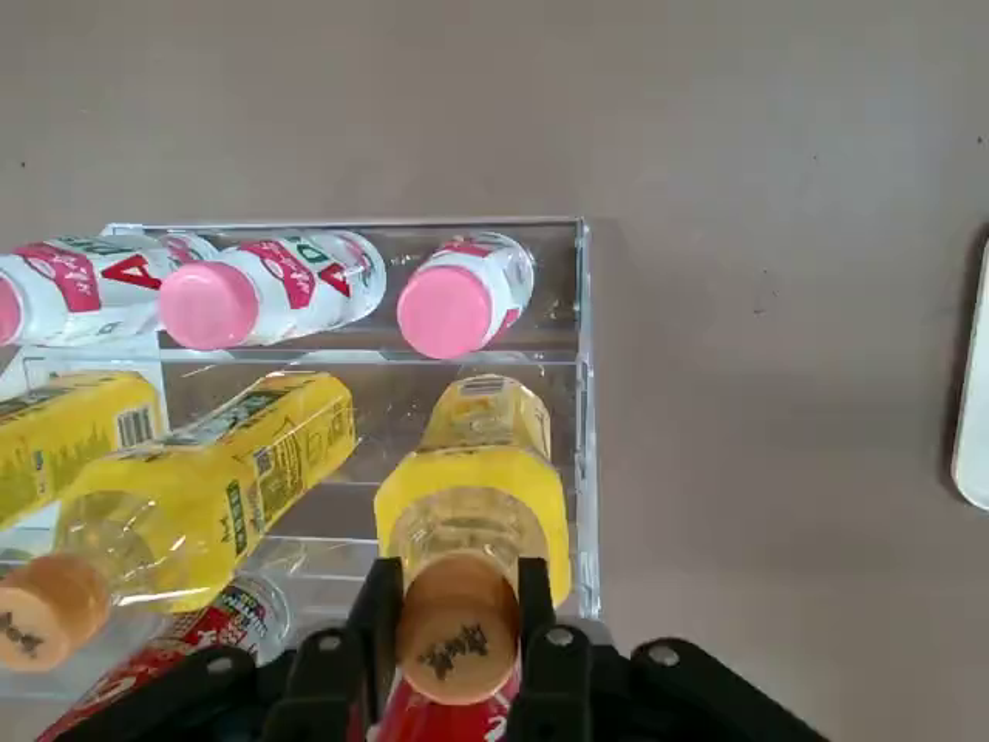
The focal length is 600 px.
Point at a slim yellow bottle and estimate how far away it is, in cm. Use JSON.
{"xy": [159, 518], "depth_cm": 21.3}
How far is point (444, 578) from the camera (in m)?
0.140
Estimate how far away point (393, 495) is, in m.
0.182
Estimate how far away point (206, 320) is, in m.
0.265
